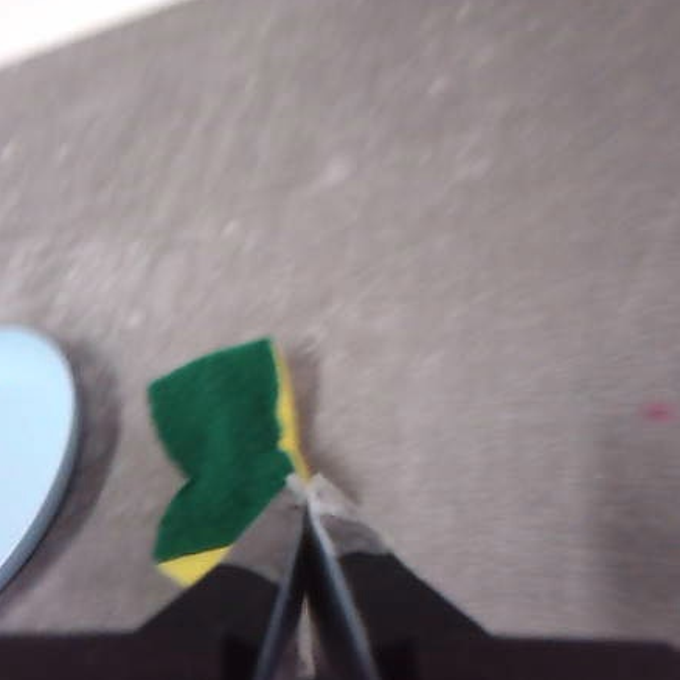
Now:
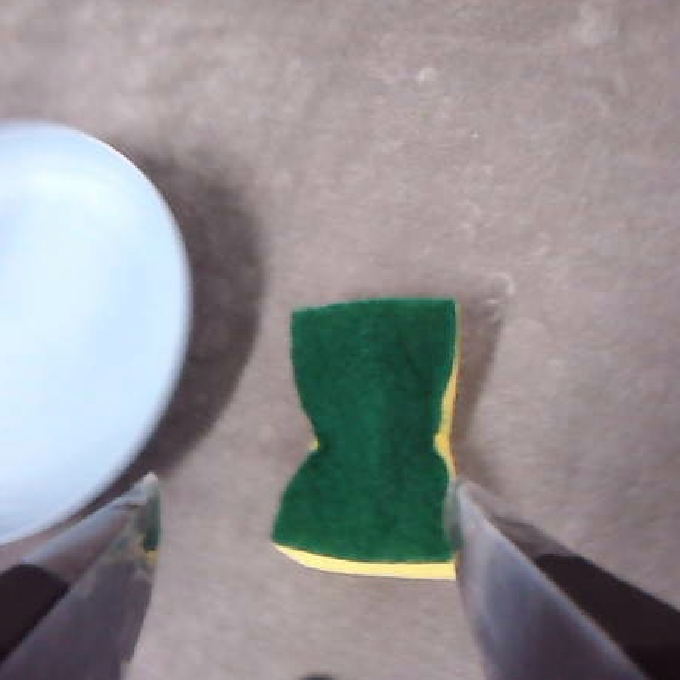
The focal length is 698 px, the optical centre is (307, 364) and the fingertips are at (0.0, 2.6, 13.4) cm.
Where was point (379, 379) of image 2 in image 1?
[222, 405]
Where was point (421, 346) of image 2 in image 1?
[251, 376]
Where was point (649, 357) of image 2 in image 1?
[428, 346]
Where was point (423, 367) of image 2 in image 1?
[256, 390]
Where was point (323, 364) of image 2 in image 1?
[177, 412]
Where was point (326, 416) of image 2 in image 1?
[190, 454]
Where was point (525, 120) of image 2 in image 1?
[305, 233]
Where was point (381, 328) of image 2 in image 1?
[216, 370]
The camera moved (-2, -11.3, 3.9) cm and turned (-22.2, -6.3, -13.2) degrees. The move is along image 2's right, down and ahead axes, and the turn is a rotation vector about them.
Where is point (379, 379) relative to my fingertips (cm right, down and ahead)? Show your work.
Same point in image 1: (222, 405)
Lens distortion: small
With the camera's turn undone = (222, 405) rotated by (22.2, 6.3, 13.2) degrees = (322, 116)
Shift in y = 116 - 379 = -263 px
Pixels from centre = 116 - 364 = -248 px
Depth = (focal length * move down - pixels from centre * move ahead) / shift = (698 * (-11.3) - (-248) * 3.9) / (-263) = (-7887.4 - (-967.2)) / (-263) = -6920.2 / (-263) = 26.3 cm
Right of the camera = (x - centre x) * depth / focal length = (379 - 307) * 26.3 / 698 = 2.7 cm
Down from the camera = (y - centre y) * depth / focal length = (379 - 364) * 26.3 / 698 = 0.6 cm
Offset = (right, down, depth) - fingertips = (2.7, 0.6, 26.3) - (0.0, 2.6, 13.4) = (2.7, -2.0, 12.9) cm
Is that point where the fingertips would close? no
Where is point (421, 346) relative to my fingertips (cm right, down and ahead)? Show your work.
Same point in image 1: (251, 376)
Lens distortion: small
With the camera's turn undone = (251, 376) rotated by (22.2, 6.3, 13.2) degrees = (359, 90)
Shift in y = 90 - 346 = -256 px
Pixels from centre = 90 - 364 = -274 px
Depth = (focal length * move down - pixels from centre * move ahead) / shift = (698 * (-11.3) - (-274) * 3.9) / (-256) = (-7887.4 - (-1068.6)) / (-256) = -6818.8 / (-256) = 26.6 cm
Right of the camera = (x - centre x) * depth / focal length = (421 - 307) * 26.6 / 698 = 4.3 cm
Down from the camera = (y - centre y) * depth / focal length = (346 - 364) * 26.6 / 698 = -0.7 cm
Offset = (right, down, depth) - fingertips = (4.3, -0.7, 26.6) - (0.0, 2.6, 13.4) = (4.3, -3.3, 13.2) cm
Is that point where the fingertips would close? no
